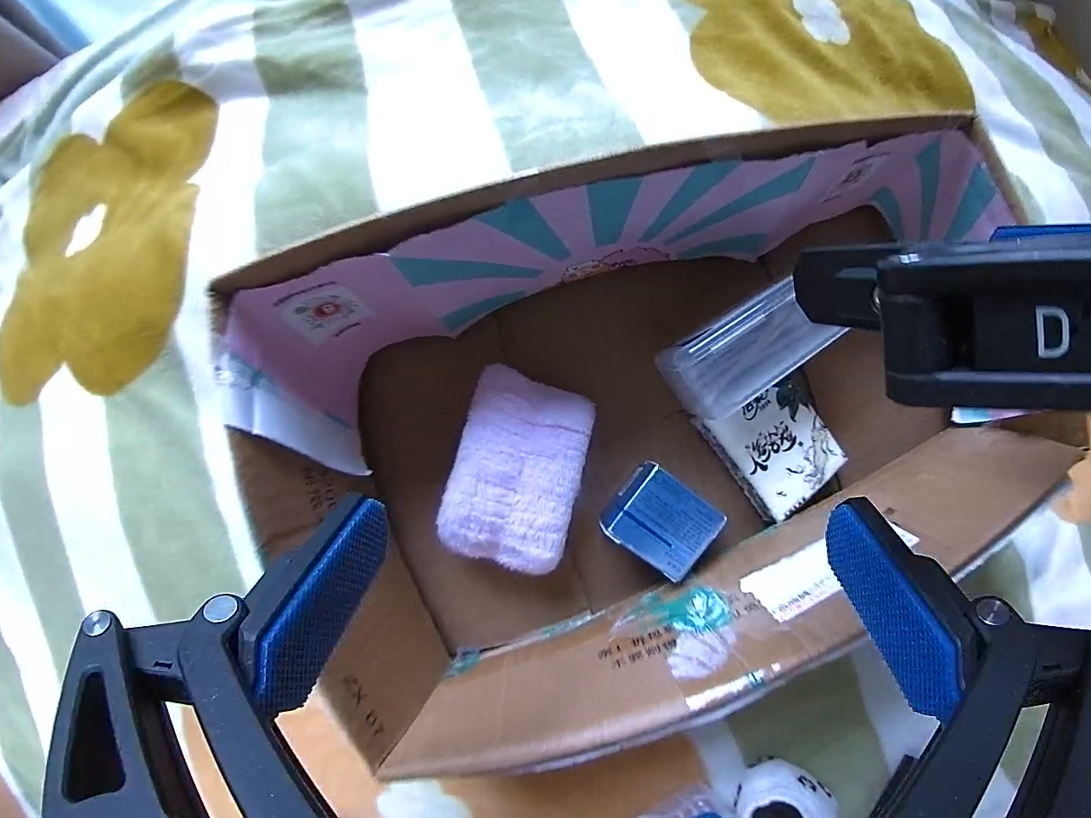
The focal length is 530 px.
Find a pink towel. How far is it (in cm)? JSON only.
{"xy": [512, 488], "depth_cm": 19.4}
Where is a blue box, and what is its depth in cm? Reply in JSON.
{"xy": [658, 519], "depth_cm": 20.2}
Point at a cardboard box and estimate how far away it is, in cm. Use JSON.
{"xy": [464, 664], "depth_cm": 19.8}
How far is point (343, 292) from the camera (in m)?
0.167
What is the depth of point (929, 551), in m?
0.158
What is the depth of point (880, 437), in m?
0.248
